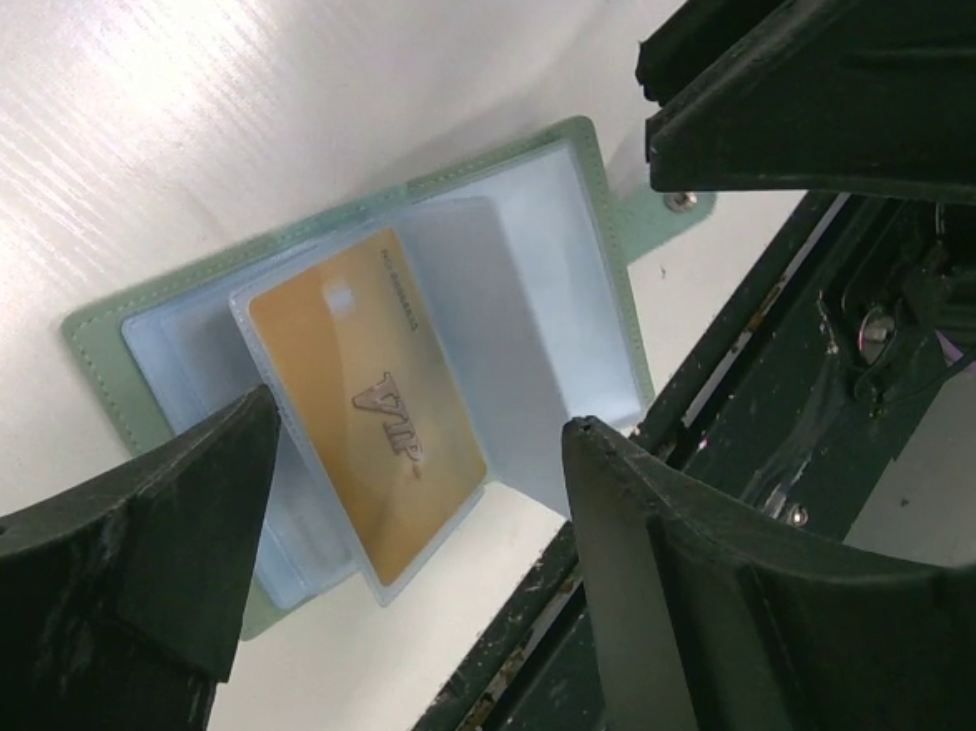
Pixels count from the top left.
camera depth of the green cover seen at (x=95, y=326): 16 centimetres
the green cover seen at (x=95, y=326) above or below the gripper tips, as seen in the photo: Above
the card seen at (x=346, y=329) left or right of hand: Left
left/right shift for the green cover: 8 centimetres to the left
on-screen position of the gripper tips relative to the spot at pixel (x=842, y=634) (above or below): Above
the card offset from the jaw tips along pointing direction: 3 centimetres
